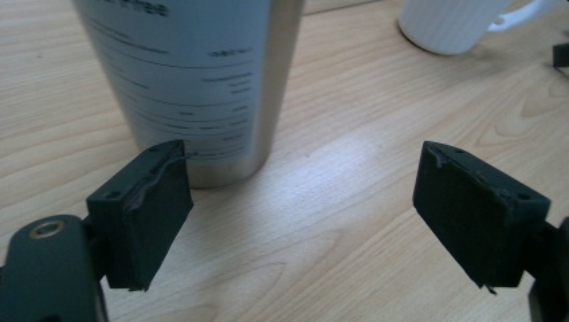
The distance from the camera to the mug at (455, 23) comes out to 10.1 inches.
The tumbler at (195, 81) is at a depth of 4.1 inches.
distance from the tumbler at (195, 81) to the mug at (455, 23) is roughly 10.1 inches
